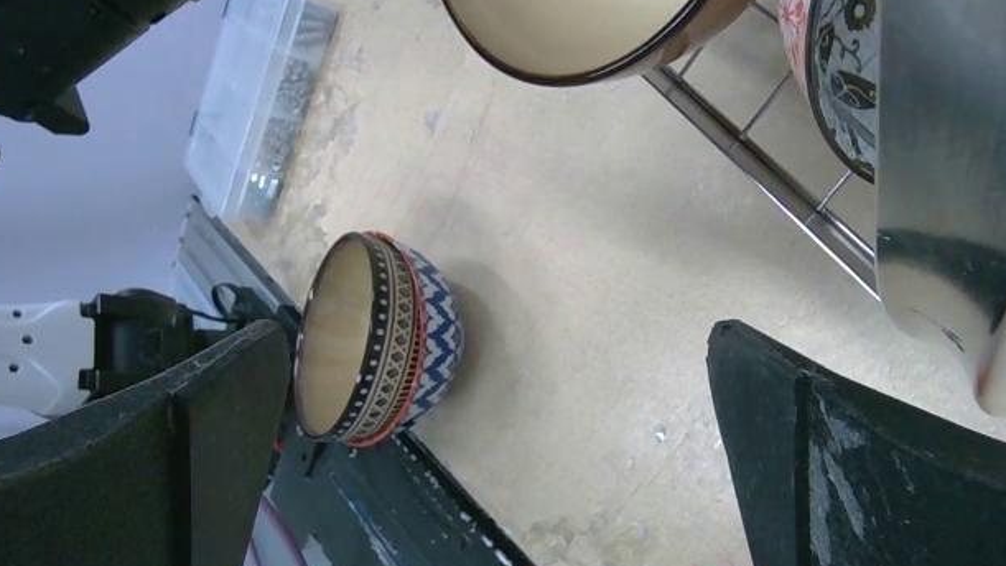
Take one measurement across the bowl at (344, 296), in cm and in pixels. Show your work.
True size: about 10.2 cm
Edge pixels: (346, 439), (367, 236)
Apparent size = sqrt((367 - 346)^2 + (439 - 236)^2) = 204 px
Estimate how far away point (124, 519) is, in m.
0.085
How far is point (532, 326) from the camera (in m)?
0.374
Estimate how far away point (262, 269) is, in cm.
63.2
